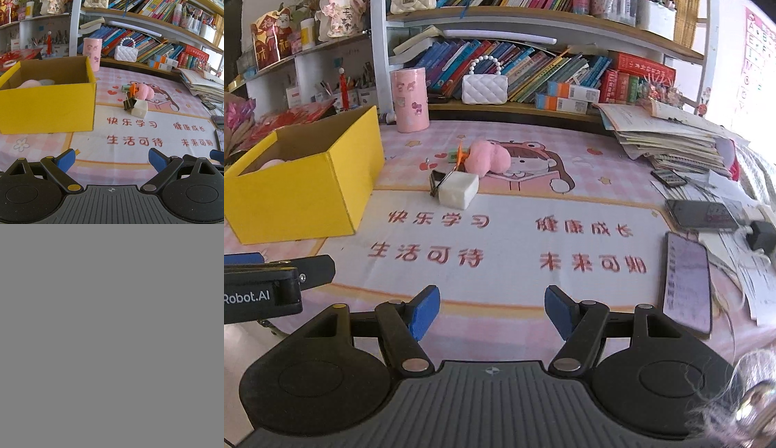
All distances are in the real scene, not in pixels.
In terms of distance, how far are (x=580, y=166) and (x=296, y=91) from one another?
1.068m

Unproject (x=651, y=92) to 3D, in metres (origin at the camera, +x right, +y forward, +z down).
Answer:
(0.464, 0.556, -0.389)

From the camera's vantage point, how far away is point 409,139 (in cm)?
55.8

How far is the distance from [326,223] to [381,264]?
10.1 cm

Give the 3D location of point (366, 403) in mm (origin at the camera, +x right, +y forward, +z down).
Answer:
(-26, 40, 36)

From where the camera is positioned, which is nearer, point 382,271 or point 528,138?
point 382,271

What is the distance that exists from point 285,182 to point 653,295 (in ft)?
1.473

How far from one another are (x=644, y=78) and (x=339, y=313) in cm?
90.8

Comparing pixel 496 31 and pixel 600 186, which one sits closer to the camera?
pixel 600 186

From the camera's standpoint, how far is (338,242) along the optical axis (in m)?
0.295

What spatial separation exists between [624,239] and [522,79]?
568mm

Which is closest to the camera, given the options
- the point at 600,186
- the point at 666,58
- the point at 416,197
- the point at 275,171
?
the point at 275,171

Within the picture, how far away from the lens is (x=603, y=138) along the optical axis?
0.613 m

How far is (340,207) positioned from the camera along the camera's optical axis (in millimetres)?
275

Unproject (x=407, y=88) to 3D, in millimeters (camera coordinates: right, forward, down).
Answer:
(-198, 522, -334)

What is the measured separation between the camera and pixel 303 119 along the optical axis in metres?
0.608

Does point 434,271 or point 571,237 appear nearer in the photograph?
point 434,271

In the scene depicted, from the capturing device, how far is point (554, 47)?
608 mm

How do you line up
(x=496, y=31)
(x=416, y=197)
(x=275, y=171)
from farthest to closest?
(x=496, y=31) → (x=416, y=197) → (x=275, y=171)

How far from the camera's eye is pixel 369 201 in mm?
366

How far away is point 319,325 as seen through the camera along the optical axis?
68 millimetres

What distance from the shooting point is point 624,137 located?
47.5 centimetres

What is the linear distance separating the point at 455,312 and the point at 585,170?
363mm
